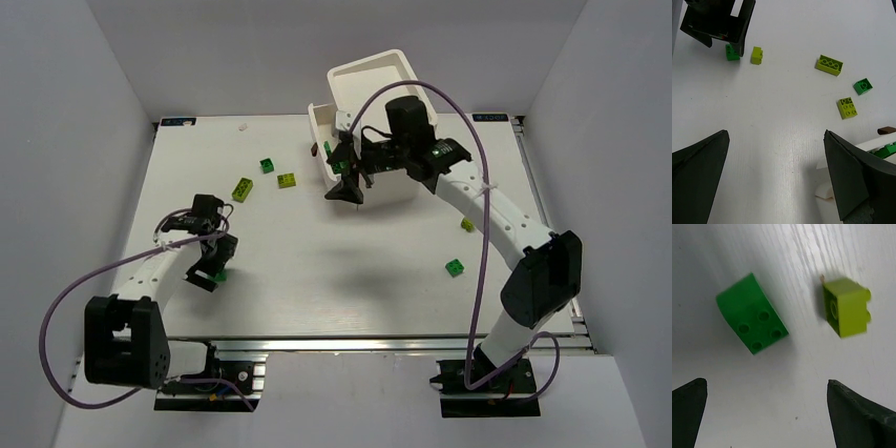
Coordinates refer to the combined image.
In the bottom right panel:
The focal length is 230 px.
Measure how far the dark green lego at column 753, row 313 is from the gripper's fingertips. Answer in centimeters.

4.8 centimeters

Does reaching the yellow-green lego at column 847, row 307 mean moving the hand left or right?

Right

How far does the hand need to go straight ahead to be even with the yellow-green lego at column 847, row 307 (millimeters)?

36 millimeters

